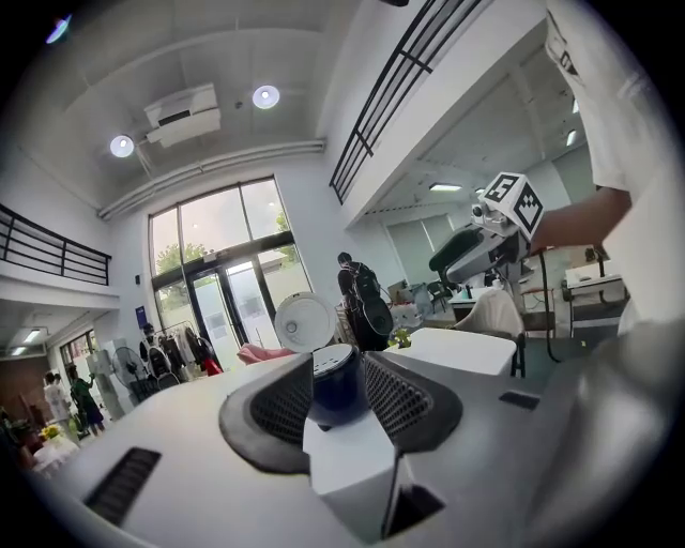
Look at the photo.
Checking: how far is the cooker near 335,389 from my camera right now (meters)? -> 0.425m
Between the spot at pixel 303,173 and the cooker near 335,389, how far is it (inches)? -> 176.0in
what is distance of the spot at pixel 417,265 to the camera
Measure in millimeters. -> 4167mm
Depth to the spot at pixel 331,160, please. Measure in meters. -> 3.555m
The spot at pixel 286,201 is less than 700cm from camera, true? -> yes
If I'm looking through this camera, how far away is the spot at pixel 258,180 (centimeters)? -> 363.9cm
